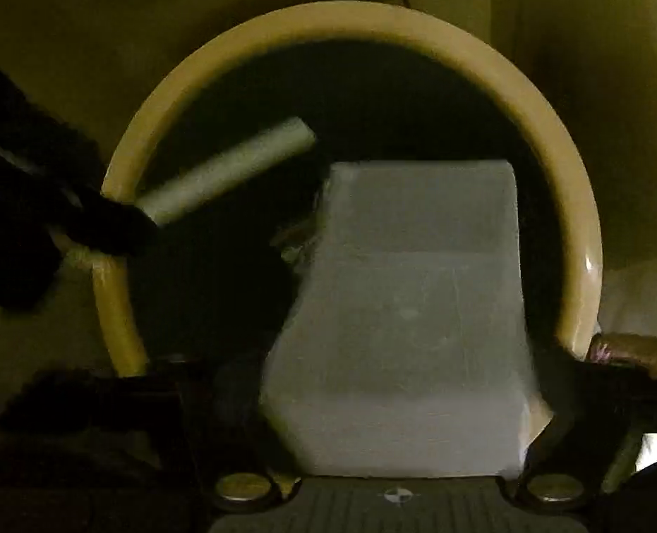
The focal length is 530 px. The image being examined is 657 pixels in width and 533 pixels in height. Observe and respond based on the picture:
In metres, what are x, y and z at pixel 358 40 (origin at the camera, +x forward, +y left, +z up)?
(0.258, -0.014, 0.117)

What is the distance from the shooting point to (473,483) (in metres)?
0.063

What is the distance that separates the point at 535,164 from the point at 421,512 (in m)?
0.222

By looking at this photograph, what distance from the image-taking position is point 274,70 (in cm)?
27.8

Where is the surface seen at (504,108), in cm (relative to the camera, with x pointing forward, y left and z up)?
(24.1, -8.6, 7.7)

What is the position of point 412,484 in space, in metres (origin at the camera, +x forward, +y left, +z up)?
(0.063, -0.010, -0.028)

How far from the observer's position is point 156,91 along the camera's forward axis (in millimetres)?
281

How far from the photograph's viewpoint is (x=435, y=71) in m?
0.256

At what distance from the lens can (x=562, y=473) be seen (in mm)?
62

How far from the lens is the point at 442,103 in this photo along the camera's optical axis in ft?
0.876

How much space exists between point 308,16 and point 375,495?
0.841 ft

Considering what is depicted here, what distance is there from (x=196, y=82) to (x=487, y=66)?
0.158 metres

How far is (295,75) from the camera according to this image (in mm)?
280

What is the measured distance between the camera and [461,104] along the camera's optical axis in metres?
0.261

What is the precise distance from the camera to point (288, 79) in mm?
282
